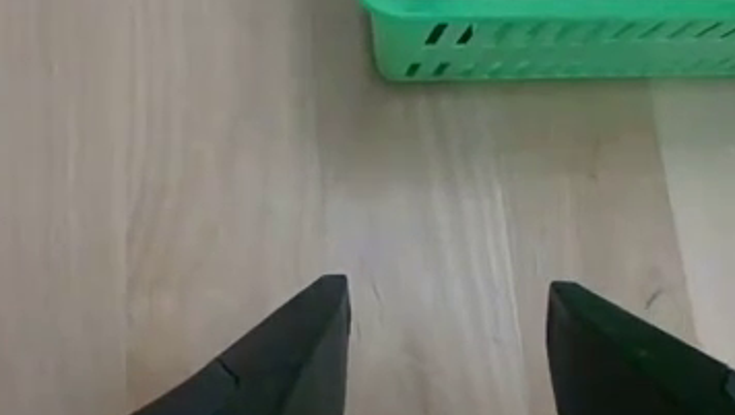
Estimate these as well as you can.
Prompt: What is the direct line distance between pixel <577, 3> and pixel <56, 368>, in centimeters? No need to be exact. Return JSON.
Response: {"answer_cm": 13}

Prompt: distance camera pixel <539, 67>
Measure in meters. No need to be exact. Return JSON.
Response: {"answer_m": 0.16}

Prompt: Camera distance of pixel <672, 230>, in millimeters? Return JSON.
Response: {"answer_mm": 176}

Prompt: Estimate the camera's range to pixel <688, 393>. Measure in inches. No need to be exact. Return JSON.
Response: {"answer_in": 3}

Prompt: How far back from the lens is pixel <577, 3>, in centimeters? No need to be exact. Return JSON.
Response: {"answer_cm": 12}

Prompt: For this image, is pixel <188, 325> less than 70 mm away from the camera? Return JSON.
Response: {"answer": false}

